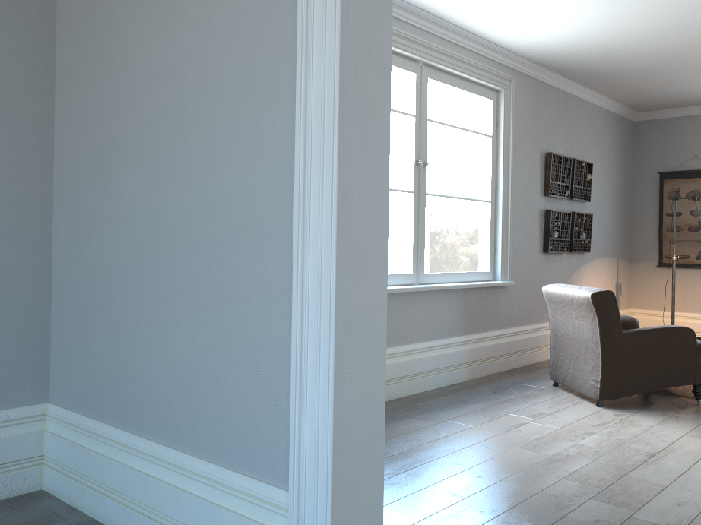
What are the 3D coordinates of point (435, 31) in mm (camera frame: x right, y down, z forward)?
(630, -1720, 4995)

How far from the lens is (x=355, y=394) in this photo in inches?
73.3

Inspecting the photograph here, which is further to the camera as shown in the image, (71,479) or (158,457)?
(71,479)

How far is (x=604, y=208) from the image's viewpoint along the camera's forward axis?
7.63m

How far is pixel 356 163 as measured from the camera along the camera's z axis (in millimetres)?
1835

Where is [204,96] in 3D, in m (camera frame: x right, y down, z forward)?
(-0.47, -0.54, 2.17)

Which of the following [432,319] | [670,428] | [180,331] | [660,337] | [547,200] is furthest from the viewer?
[547,200]

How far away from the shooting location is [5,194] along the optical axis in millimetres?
2726

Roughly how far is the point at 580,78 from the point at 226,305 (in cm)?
557

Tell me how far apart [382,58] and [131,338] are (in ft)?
4.45

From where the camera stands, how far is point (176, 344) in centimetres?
228

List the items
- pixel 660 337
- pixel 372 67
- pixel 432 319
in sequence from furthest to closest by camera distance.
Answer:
pixel 432 319 → pixel 660 337 → pixel 372 67

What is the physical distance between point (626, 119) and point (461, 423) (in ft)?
18.1

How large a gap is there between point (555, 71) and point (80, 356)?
522 centimetres

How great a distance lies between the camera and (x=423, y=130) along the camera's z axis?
5012 millimetres

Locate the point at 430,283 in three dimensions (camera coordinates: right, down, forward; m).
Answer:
(0.61, 0.16, 5.17)

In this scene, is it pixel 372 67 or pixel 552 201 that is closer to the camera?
pixel 372 67

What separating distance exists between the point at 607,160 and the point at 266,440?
6.70 metres

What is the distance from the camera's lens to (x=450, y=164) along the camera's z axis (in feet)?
86.0

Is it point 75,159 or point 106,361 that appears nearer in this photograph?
point 106,361

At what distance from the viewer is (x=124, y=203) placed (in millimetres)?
2498

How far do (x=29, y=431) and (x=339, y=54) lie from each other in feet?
6.86

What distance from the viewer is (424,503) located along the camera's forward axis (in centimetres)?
280
